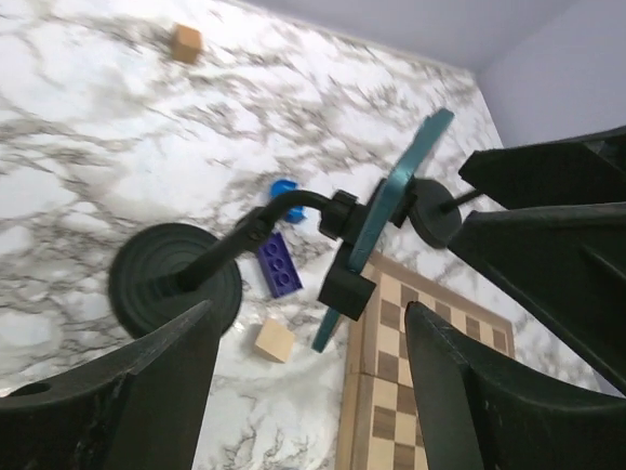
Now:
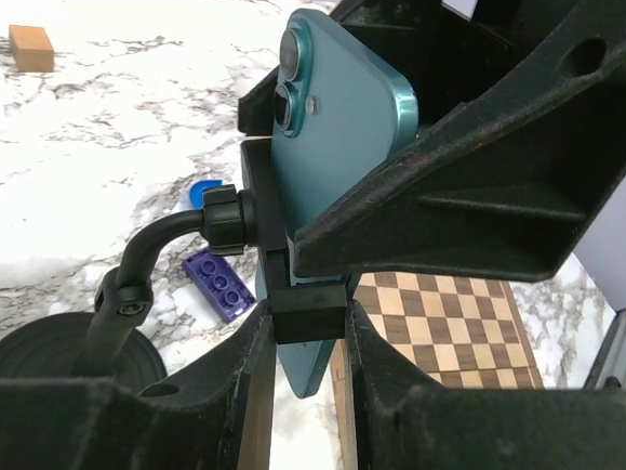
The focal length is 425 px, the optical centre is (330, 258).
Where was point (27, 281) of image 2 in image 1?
[140, 217]
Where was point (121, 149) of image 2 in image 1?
[228, 138]
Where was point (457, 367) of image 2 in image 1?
hidden
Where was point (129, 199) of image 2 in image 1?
[223, 178]
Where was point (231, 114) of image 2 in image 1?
[316, 132]
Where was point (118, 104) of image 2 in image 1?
[234, 102]
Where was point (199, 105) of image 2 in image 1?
[293, 119]
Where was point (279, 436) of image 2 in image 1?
[291, 404]
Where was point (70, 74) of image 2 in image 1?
[206, 70]
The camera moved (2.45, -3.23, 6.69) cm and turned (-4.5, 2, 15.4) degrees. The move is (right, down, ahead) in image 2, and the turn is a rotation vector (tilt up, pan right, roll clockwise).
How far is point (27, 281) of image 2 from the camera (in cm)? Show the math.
Same point in image 1: (140, 217)
Lens distortion: small
Without the rotation = (140, 217) rotated by (4.5, -2, -15.4) degrees = (112, 238)
Parallax in x = 112 − 27 = 85 px
Pixels from centre = 112 − 330 = -218 px
Depth = (focal length × move right − pixels from centre × move ahead) / parallax = (425 × 2.45 − (-218) × 6.69) / 85 = (1041.25 − (-1458.42)) / 85 = 2499.67 / 85 = 29.4 cm
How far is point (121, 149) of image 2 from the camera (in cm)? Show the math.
Same point in image 1: (228, 138)
Lens distortion: small
Without the rotation = (228, 138) rotated by (4.5, -2, -15.4) degrees = (176, 135)
Parallax in x = 176 − 121 = 55 px
Pixels from centre = 176 − 330 = -154 px
Depth = (focal length × move right − pixels from centre × move ahead) / parallax = (425 × 2.45 − (-154) × 6.69) / 55 = (1041.25 − (-1030.26)) / 55 = 2071.51 / 55 = 37.7 cm
